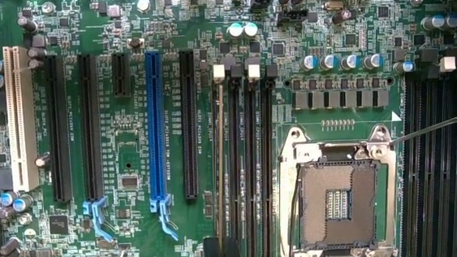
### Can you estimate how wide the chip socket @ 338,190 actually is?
Best guess: 5 cm.

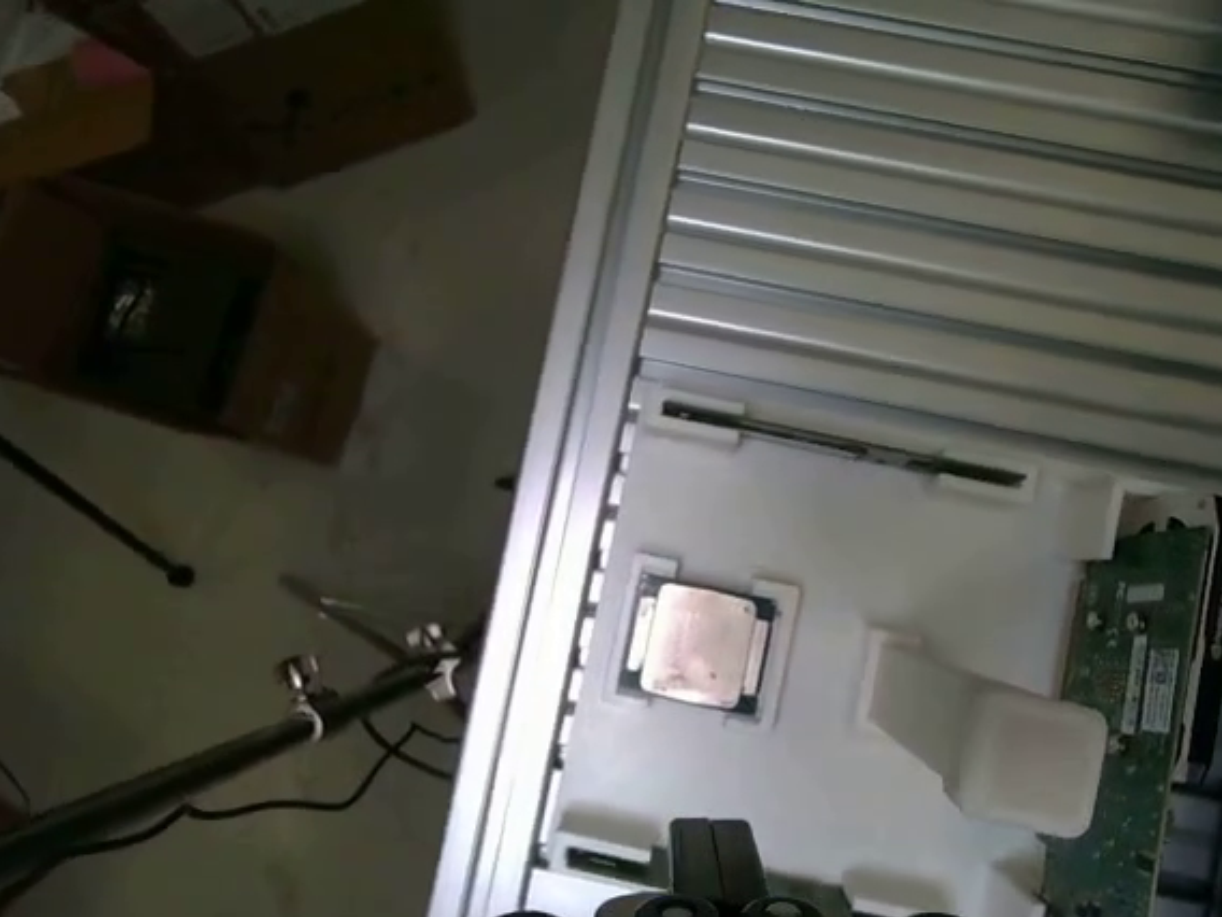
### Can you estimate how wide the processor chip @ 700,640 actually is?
Best guess: 5 cm.

